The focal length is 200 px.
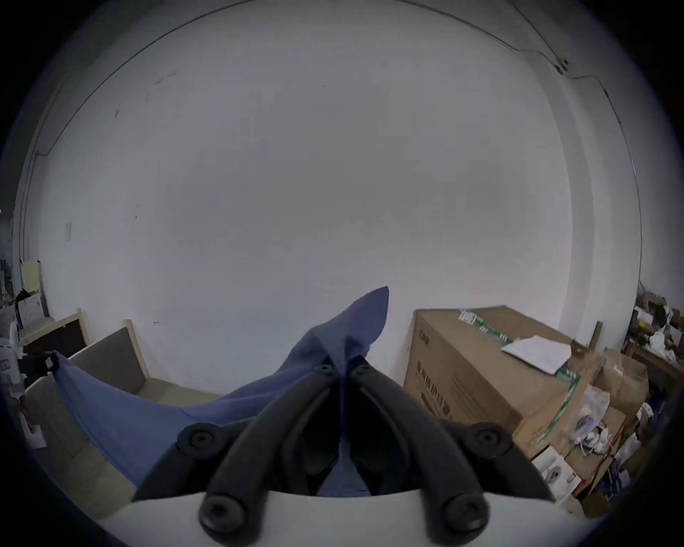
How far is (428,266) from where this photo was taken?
794 millimetres

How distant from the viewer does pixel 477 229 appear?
0.770 meters

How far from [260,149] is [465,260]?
3.202 feet

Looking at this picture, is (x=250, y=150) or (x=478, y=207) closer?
(x=250, y=150)

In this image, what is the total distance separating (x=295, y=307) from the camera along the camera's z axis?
2.546 feet

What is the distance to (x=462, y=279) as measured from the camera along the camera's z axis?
2.660 ft

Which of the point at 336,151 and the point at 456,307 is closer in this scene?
the point at 336,151

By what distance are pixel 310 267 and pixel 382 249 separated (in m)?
0.283

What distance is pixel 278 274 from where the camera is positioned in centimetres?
74.7

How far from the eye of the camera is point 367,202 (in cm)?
72.9

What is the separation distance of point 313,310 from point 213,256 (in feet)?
1.512

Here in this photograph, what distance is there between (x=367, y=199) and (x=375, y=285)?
1.097 ft

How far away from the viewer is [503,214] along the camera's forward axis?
760mm

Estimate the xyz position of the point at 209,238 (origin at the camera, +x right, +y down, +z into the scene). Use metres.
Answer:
(-0.532, -0.141, 0.693)

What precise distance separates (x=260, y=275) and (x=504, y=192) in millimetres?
1197

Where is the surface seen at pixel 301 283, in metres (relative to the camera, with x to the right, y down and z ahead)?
(-0.156, 0.036, 0.762)

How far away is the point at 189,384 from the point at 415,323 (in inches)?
47.40

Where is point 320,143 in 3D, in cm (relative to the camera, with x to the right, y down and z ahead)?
(-8.1, -49.9, 67.0)

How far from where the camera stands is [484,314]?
29.23 inches

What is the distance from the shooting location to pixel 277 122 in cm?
63.4
